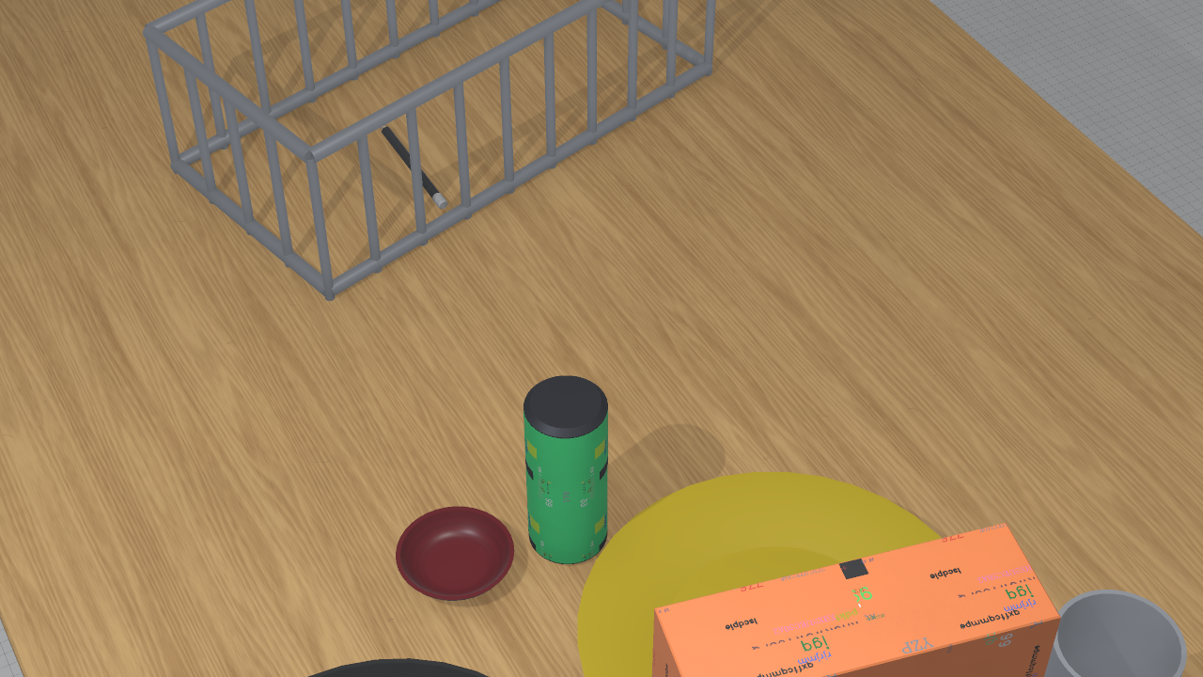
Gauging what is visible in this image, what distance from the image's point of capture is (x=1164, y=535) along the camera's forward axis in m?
1.277

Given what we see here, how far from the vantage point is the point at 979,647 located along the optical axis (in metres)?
0.876

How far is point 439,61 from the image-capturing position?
64.84 inches

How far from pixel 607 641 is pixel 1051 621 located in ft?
1.262

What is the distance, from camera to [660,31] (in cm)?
165.6

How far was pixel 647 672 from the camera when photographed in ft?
3.896

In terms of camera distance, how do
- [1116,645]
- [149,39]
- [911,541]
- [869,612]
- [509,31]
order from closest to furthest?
1. [869,612]
2. [1116,645]
3. [911,541]
4. [149,39]
5. [509,31]

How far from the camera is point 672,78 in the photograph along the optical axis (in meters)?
1.596

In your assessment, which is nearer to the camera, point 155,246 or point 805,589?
point 805,589

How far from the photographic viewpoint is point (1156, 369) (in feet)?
4.546

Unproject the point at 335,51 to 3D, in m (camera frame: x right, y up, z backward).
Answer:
(-0.233, 0.252, -1.657)

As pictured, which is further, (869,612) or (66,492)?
(66,492)

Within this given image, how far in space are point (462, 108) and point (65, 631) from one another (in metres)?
0.480

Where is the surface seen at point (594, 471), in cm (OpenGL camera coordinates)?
(-0.4, -8.4, -119.8)

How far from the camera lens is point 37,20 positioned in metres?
1.689

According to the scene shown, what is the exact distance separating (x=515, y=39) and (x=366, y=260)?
20.3cm

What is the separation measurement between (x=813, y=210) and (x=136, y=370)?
0.540m
